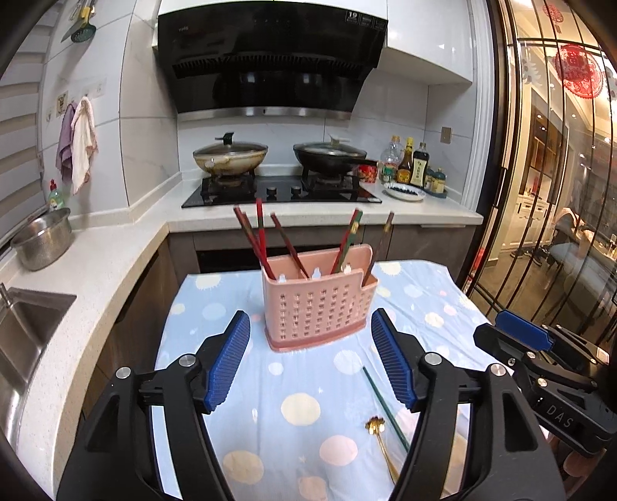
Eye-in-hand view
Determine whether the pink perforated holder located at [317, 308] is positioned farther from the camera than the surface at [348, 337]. No.
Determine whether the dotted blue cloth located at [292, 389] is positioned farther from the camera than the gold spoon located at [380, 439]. Yes.
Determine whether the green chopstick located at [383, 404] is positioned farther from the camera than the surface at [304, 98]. No.
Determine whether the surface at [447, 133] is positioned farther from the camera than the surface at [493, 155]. Yes.
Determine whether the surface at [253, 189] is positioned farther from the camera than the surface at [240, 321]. Yes.
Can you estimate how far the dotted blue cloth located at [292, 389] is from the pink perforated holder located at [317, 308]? 12.9 cm.
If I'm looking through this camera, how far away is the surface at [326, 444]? 23.0 cm.
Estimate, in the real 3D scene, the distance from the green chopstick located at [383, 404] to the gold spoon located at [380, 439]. 5.9 cm.
